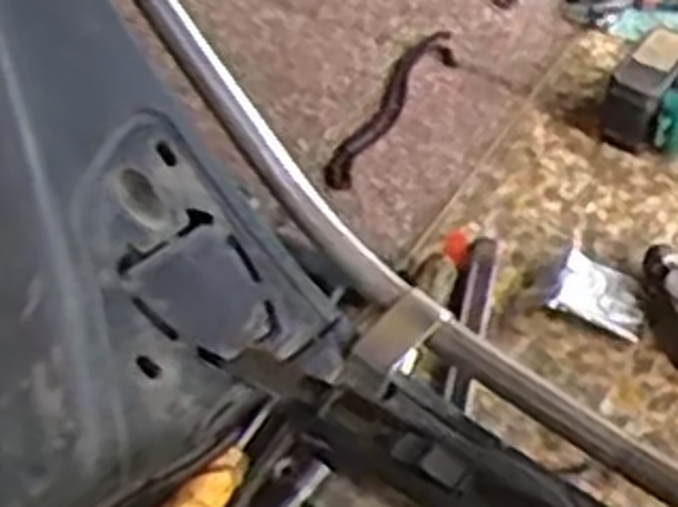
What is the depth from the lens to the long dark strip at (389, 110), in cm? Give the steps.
Edges: (451, 34), (323, 180)
Real span across the line of sight ≈ 18.2 cm
Span in the image = sqrt((451 - 323)^2 + (180 - 34)^2) = 194 px
Focal length ≈ 1310 px
Distance from the camera = focal length * real span / span in the image = 1310 * 18.2 / 194 = 122.9 cm
